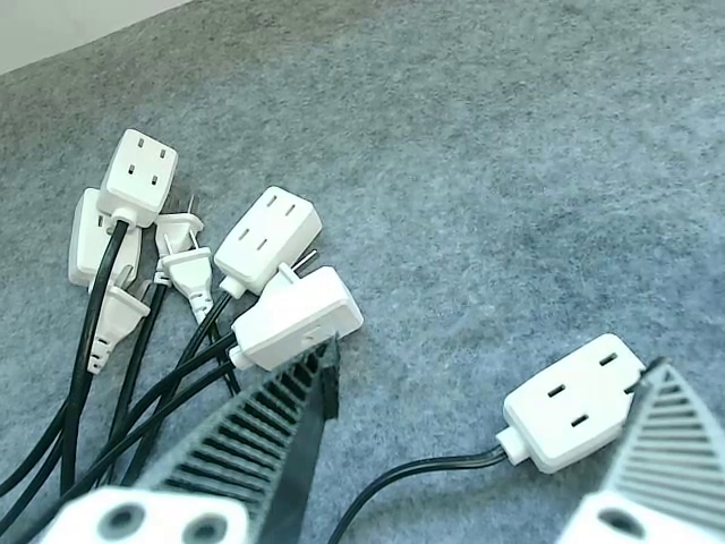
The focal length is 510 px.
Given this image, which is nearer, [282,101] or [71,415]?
[71,415]

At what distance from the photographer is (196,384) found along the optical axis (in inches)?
9.49

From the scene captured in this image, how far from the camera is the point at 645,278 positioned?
234 mm

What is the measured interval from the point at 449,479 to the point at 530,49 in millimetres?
268

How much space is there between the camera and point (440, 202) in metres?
0.285

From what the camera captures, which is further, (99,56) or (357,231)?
(99,56)

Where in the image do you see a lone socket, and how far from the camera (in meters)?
(572, 402), 0.184 meters

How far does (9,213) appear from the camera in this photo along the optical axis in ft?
1.106

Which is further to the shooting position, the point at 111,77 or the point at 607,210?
the point at 111,77

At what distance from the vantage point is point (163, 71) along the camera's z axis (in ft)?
1.258

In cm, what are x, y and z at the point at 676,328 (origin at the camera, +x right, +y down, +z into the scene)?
(13.2, 2.3, 21.8)

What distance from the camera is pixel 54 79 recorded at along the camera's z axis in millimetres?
416

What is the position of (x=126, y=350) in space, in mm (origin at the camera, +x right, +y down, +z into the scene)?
(-125, 40, 270)

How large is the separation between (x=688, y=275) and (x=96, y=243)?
11.40 inches

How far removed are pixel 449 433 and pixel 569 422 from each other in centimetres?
5.1

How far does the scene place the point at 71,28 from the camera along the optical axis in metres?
0.423

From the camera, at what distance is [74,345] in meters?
0.278

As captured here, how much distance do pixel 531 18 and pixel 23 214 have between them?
14.04 inches
